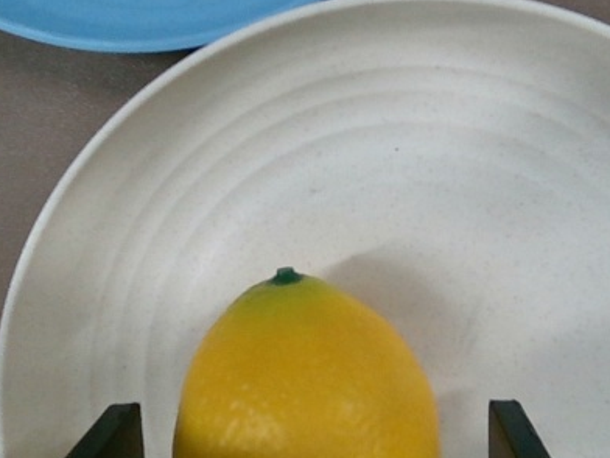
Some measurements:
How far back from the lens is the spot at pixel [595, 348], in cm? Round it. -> 16 centimeters
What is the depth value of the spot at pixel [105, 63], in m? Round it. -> 0.18 meters
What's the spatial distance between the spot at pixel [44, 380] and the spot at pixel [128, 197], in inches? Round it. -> 2 inches
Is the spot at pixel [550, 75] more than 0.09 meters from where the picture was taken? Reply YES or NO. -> YES
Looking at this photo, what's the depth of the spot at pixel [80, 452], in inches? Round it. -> 5 inches
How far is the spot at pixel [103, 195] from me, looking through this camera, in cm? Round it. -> 16 centimeters
